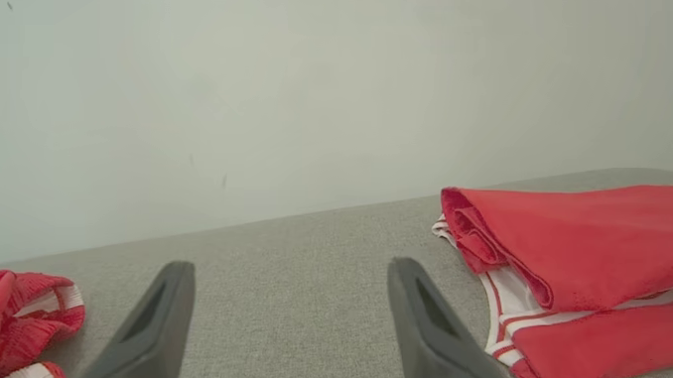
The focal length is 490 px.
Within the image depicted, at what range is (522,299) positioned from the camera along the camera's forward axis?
278 millimetres

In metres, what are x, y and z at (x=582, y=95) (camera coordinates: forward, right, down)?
(0.598, 0.284, -0.106)

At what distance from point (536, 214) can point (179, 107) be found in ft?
1.42

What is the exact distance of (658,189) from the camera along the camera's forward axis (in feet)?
1.18

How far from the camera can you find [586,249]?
0.889 feet

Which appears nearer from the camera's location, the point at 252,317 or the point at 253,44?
the point at 252,317

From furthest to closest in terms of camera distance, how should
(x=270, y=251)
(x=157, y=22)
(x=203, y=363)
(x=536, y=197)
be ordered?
1. (x=157, y=22)
2. (x=270, y=251)
3. (x=536, y=197)
4. (x=203, y=363)

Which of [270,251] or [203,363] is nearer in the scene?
[203,363]

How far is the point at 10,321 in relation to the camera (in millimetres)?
254

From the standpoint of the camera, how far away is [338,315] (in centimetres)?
29.6

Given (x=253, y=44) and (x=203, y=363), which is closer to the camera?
(x=203, y=363)

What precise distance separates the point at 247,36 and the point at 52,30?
22.2 centimetres

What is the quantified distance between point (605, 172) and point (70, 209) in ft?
2.06

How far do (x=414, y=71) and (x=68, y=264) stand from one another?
420mm

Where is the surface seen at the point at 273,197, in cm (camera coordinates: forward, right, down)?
(62.5, -8.0, 1.1)

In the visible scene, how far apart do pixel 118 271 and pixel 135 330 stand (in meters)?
0.35

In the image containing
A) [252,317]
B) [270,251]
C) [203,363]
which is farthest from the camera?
[270,251]

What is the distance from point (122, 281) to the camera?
378 mm

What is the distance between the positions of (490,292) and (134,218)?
1.609 feet

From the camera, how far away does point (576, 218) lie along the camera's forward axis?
0.30 m

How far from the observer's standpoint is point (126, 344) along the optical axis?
0.267 ft

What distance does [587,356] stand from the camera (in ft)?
0.74

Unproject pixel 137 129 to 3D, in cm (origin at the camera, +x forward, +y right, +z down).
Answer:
(59.4, -24.0, -7.2)
